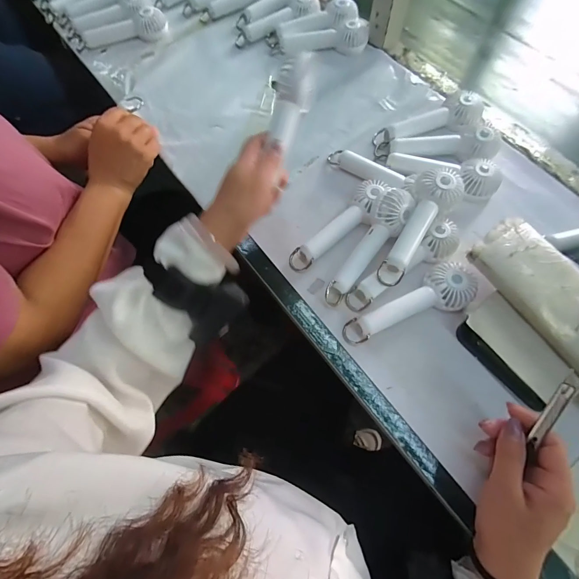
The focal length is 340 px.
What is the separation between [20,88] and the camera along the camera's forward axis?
96.3 cm

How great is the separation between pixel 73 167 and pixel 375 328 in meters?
0.525

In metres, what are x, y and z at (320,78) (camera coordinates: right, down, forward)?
(0.050, -0.345, 0.547)

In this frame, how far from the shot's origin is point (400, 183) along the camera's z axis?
0.443m

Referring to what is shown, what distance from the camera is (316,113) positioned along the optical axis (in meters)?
0.521

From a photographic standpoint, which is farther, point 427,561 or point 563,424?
point 563,424

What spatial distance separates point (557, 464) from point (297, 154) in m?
0.456

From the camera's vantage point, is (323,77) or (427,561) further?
(323,77)

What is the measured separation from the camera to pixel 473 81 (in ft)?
3.247

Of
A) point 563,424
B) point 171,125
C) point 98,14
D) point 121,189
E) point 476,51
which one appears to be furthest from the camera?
point 476,51

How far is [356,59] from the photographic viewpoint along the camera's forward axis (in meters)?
0.563

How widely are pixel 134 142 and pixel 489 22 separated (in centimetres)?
96.9

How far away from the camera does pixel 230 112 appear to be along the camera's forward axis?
1.784 ft

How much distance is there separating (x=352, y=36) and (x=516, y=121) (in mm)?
295

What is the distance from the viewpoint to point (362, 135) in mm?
506

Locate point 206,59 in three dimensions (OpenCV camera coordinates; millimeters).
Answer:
(-146, -406, 592)

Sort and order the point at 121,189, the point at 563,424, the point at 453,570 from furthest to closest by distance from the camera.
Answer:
the point at 121,189 → the point at 563,424 → the point at 453,570

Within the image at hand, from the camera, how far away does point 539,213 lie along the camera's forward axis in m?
0.441

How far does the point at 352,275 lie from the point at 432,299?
3.77 inches

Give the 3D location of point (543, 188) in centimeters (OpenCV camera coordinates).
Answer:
(35.0, -13.9, 46.2)

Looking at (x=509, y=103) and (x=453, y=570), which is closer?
(x=453, y=570)

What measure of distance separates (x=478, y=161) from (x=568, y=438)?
0.337 metres

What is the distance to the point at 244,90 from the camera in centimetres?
55.6
